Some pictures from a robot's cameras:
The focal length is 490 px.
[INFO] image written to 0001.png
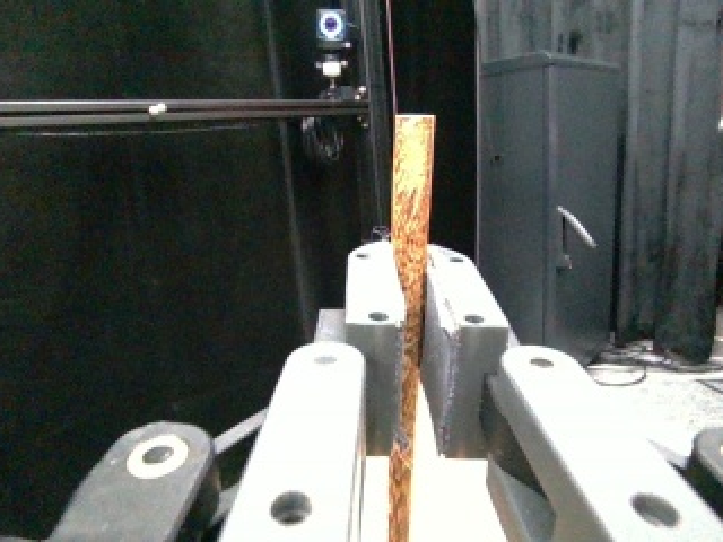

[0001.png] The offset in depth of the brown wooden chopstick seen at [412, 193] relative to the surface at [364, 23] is -122.6 cm.
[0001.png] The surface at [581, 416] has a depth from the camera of 6.1 cm.
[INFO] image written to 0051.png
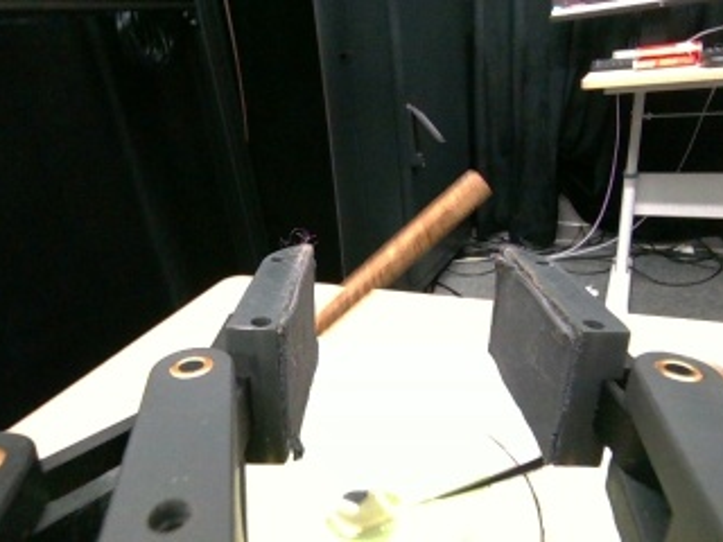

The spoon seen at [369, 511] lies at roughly 27.2 cm from the camera.
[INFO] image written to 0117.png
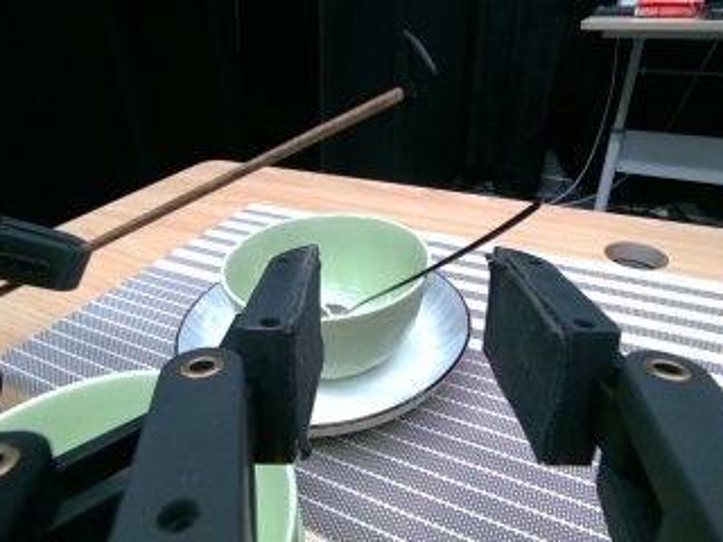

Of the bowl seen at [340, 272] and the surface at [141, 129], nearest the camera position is the bowl seen at [340, 272].
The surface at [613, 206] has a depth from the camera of 198.4 cm.
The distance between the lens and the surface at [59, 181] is 114.2 cm.
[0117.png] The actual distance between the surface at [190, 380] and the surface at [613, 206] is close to 220.4 cm.
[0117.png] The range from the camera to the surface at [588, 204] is 194.2 cm.
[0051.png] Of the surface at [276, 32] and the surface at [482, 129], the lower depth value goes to the surface at [276, 32].
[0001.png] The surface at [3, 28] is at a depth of 82.1 cm.
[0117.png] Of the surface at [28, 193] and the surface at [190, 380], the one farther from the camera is the surface at [28, 193].
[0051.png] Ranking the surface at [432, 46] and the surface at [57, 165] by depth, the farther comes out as the surface at [432, 46].
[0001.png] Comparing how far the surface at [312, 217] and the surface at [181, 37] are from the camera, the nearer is the surface at [181, 37].
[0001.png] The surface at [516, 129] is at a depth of 143.9 cm.
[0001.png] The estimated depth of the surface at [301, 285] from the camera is 137.7 cm.
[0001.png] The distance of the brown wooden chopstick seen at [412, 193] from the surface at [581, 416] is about 5.0 cm.
